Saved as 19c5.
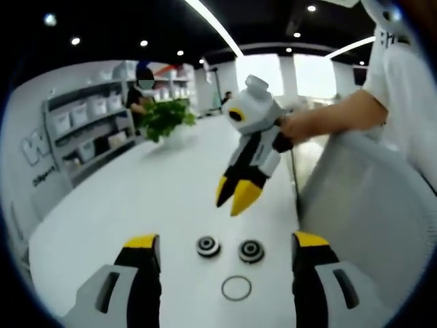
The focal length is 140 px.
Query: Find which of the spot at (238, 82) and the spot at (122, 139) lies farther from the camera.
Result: The spot at (238, 82).
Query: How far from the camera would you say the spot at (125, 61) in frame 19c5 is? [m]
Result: Approximately 1.53 m.
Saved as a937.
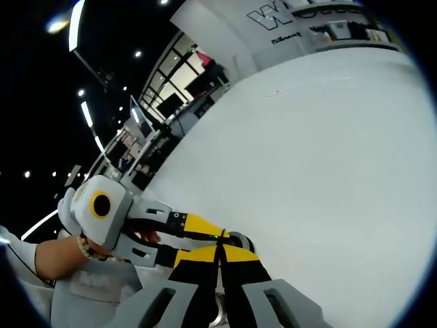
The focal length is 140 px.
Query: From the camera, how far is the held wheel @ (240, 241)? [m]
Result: Approximately 0.13 m.
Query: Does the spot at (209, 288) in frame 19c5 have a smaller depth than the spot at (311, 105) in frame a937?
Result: Yes.
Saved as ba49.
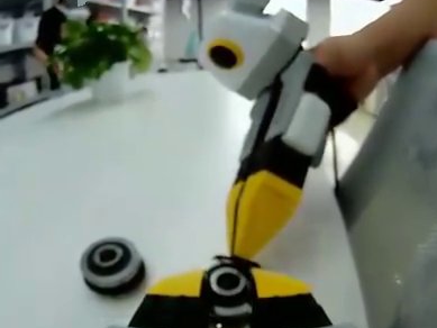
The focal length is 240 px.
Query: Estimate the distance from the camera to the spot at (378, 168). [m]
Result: Approximately 0.20 m.
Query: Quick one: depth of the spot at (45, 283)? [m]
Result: Approximately 0.12 m.
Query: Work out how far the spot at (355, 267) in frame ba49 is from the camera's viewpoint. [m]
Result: Approximately 0.14 m.
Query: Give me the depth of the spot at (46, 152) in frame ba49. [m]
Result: Approximately 0.35 m.
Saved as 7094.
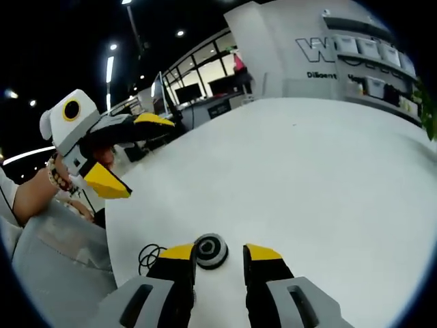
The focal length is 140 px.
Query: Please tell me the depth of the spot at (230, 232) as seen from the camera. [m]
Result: Approximately 0.18 m.
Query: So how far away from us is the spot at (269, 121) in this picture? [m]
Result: Approximately 0.49 m.
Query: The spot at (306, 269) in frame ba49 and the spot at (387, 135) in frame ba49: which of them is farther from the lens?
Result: The spot at (387, 135) in frame ba49.
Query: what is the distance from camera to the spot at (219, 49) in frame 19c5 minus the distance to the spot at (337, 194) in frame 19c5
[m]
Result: Approximately 3.23 m.
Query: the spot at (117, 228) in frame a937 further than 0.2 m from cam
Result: No.
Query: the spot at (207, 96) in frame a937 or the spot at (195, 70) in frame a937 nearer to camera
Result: The spot at (207, 96) in frame a937.
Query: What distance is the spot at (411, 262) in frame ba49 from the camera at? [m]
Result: Approximately 0.12 m.
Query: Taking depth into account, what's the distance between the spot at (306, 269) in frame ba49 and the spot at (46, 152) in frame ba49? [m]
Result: Approximately 0.43 m.
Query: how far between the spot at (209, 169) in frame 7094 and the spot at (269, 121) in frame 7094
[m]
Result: Approximately 0.33 m.
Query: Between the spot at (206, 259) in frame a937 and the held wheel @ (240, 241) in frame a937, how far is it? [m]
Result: Approximately 0.06 m.
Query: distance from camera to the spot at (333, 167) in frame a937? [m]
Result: Approximately 0.13 m.
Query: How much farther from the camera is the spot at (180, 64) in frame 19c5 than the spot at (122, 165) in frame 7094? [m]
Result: 0.48 m.
